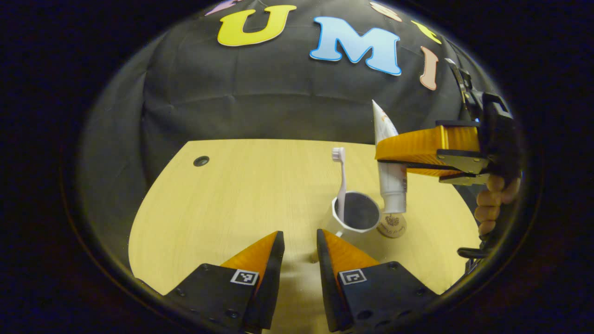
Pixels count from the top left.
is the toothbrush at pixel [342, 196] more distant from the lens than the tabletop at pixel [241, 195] Nope.
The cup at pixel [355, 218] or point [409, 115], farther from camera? point [409, 115]
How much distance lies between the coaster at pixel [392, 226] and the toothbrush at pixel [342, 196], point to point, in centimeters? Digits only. 20.8
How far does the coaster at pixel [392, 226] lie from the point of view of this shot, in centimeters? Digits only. 28.1
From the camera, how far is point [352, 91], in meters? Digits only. 0.502
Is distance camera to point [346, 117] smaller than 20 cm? Nope.
